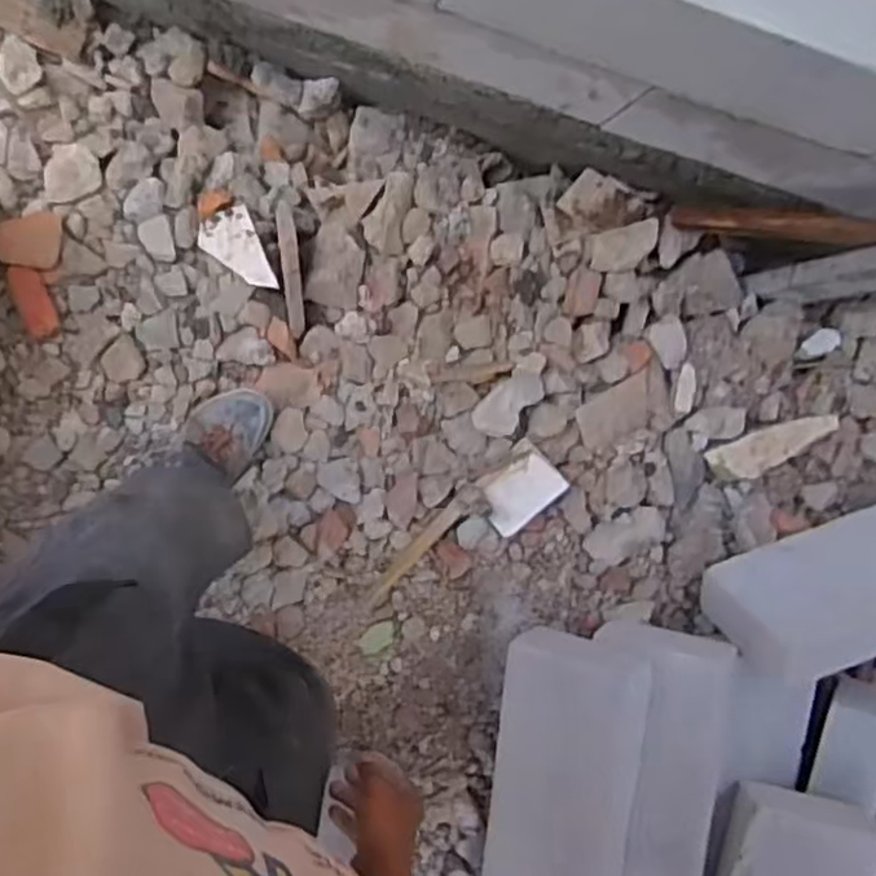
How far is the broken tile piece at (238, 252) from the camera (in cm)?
131.3
